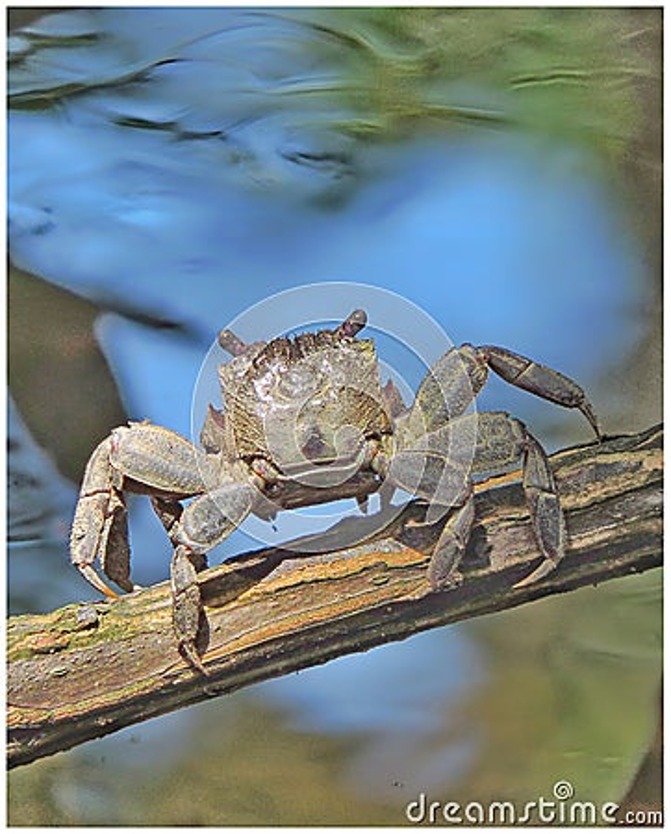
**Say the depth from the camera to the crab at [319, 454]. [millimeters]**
The camera is 326 mm from the crab at [319, 454].

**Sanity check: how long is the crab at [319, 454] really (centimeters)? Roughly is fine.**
Approximately 10 cm.

